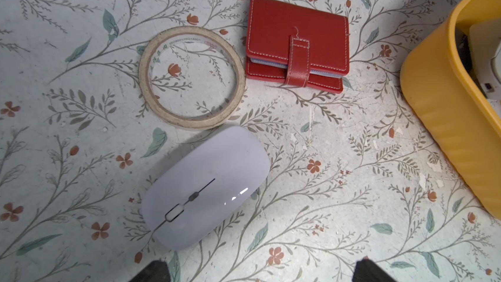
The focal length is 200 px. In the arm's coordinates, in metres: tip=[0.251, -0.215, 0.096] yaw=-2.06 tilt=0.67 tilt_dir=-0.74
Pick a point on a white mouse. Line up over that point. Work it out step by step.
White mouse: pixel (207, 185)
Where the gripper would land: (240, 235)
Error right in the image ≈ -0.029 m
Error up in the image ≈ 0.040 m
Image right, in the arm's axes = (cos(yaw), sin(yaw)) = (cos(-2.06), sin(-2.06)) = (-0.470, -0.883)
Image up, in the arm's axes = (-sin(yaw), cos(yaw)) = (0.883, -0.470)
Move = error right * image right + error up * image up = -0.029 * (-0.470, -0.883) + 0.040 * (0.883, -0.470) = (0.049, 0.007) m
New position = tip + move = (0.251, -0.215) + (0.049, 0.007) = (0.300, -0.208) m
Distance to move = sqrt(0.049^2 + 0.007^2) = 0.049 m
Lined up to begin with (within 0.02 m)? 0.049 >= 0.02, so no
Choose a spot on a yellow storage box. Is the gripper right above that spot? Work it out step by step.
Yellow storage box: pixel (455, 112)
Where the gripper would land: (240, 235)
Error right in the image ≈ 0.196 m
Error up in the image ≈ 0.103 m
Image right, in the arm's axes = (cos(yaw), sin(yaw)) = (cos(-2.06), sin(-2.06)) = (-0.470, -0.883)
Image up, in the arm's axes = (-sin(yaw), cos(yaw)) = (0.883, -0.470)
Move = error right * image right + error up * image up = 0.196 * (-0.470, -0.883) + 0.103 * (0.883, -0.470) = (-0.001, -0.221) m
New position = tip + move = (0.251, -0.215) + (-0.001, -0.221) = (0.250, -0.436) m
Distance to move = sqrt((-0.001)^2 + (-0.221)^2) = 0.221 m
Lined up (within 0.02 m)? 0.221 >= 0.02, so no
